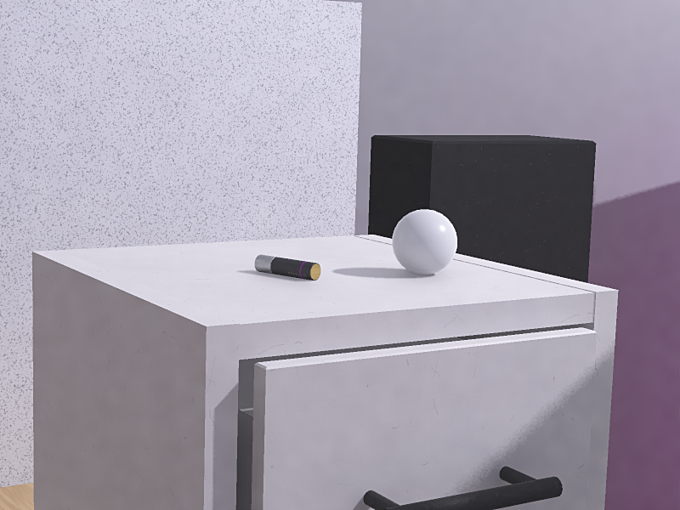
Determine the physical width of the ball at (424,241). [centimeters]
~3.9 cm.
